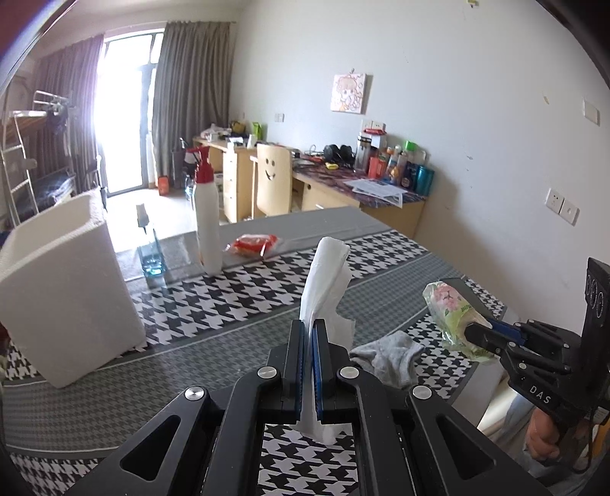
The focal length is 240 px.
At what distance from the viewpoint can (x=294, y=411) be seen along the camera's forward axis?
0.213 ft

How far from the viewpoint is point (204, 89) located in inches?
99.39

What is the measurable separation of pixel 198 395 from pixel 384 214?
90.1 cm

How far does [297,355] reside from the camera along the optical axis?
0.085 m

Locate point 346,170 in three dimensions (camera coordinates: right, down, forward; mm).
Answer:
(224, -540, 1243)

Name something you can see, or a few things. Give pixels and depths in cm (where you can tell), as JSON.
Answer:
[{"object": "red packet", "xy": [253, 244], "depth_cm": 41.3}, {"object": "small blue spray bottle", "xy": [149, 244], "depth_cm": 31.2}, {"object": "white pump bottle", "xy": [207, 225], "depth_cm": 31.4}, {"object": "white foam box", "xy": [64, 289]}, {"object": "grey sock", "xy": [388, 355], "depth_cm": 24.3}, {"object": "white paper tissue", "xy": [324, 282], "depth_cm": 13.6}]

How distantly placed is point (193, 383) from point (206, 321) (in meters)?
0.093

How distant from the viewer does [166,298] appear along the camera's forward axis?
0.301 m

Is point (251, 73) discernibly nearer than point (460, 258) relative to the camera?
No

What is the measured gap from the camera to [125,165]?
2.522m

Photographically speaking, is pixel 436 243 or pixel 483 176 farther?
pixel 436 243

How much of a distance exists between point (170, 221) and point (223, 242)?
2.121 metres

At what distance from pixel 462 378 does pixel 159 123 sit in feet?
12.692

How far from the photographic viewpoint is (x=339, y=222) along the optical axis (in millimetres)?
594

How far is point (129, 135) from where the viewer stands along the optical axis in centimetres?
232.3

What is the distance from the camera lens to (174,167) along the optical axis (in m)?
2.585

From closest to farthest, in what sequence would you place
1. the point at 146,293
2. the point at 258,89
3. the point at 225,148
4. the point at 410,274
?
the point at 146,293 → the point at 410,274 → the point at 225,148 → the point at 258,89

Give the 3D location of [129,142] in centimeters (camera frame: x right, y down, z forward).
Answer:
(-263.0, -183.7, 237.9)
